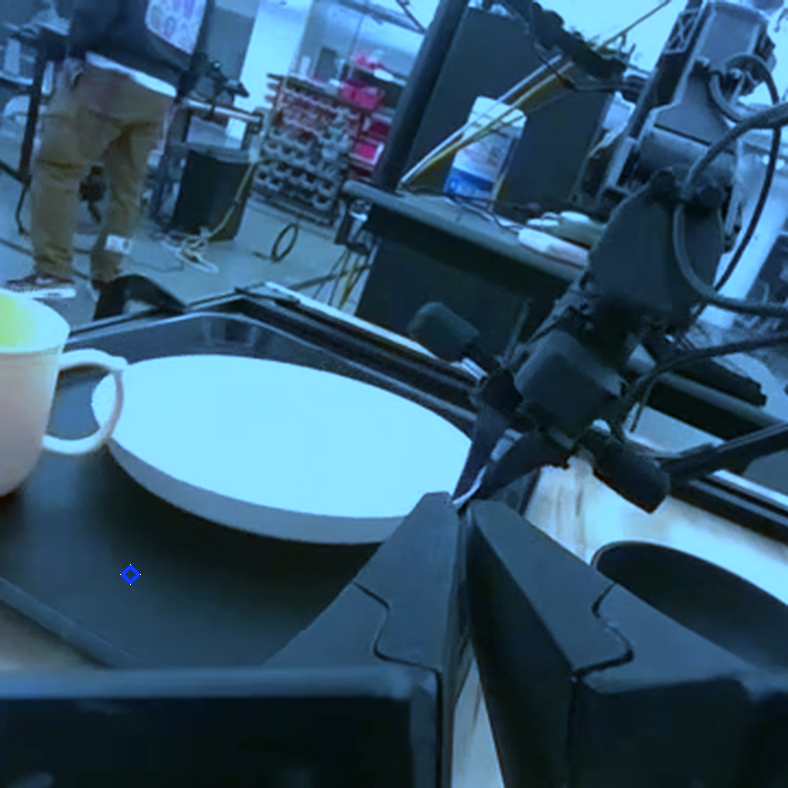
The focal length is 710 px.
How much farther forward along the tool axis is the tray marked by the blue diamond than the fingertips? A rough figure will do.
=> 21 cm
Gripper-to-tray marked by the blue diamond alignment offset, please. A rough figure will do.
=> left by 15 cm; down by 15 cm
